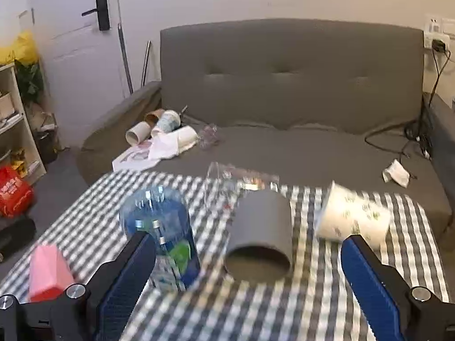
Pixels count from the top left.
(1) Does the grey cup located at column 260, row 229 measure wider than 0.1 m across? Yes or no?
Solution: no
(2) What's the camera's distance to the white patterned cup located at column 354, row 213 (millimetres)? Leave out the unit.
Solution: 297
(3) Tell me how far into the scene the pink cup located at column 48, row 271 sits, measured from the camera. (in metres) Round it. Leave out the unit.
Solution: 0.23
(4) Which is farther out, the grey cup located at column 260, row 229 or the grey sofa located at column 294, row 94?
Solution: grey sofa
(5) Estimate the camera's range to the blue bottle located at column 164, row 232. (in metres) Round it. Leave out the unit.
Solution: 0.24
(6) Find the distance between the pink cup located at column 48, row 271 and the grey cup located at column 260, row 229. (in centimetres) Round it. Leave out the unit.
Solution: 24
